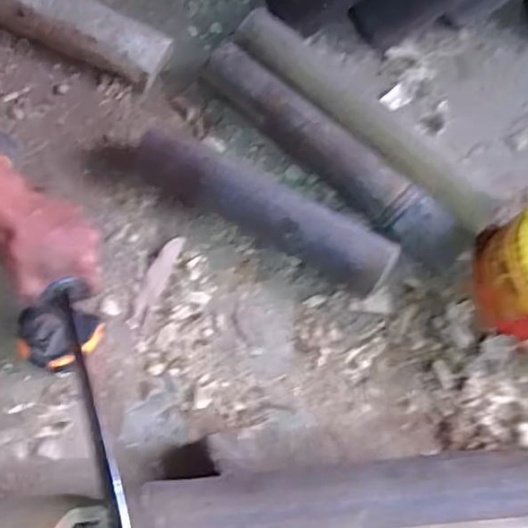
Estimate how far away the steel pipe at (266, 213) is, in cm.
59.0
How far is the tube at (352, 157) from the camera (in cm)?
60.8
